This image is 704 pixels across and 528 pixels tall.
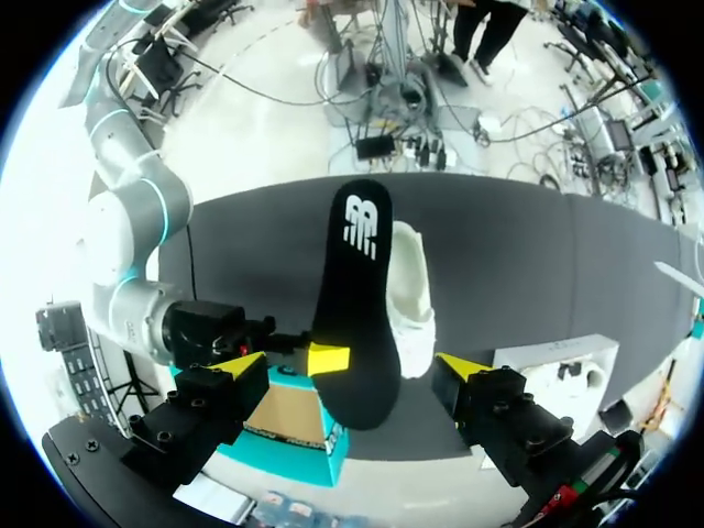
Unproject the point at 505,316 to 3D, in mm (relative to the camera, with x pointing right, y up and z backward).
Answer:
(325, -98, -409)

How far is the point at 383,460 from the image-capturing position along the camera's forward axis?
464 millimetres

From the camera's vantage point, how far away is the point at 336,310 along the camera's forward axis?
0.668ft

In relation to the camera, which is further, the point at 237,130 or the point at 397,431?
the point at 237,130

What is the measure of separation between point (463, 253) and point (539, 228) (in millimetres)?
209

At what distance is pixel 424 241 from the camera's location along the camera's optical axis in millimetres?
439

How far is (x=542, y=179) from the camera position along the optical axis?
3.254ft

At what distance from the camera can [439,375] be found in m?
0.092

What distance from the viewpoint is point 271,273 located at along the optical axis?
19.64 inches

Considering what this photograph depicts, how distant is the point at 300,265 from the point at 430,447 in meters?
0.557

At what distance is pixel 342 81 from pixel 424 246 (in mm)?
989

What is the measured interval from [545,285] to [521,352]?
6.27 inches

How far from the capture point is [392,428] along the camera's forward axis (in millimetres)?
457

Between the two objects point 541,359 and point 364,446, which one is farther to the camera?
point 364,446

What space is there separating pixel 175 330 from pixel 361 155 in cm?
113.2

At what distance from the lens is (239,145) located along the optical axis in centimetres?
138.2

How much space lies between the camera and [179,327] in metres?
0.169

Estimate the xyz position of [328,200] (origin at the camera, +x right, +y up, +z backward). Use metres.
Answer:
(-0.050, 0.145, -0.472)

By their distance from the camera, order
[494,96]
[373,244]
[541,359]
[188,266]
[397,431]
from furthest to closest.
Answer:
1. [494,96]
2. [188,266]
3. [397,431]
4. [541,359]
5. [373,244]

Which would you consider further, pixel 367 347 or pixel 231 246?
pixel 231 246

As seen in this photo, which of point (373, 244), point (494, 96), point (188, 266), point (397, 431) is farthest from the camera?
point (494, 96)

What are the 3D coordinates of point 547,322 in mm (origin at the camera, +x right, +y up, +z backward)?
(452, -123, -387)

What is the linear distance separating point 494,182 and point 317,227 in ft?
1.308
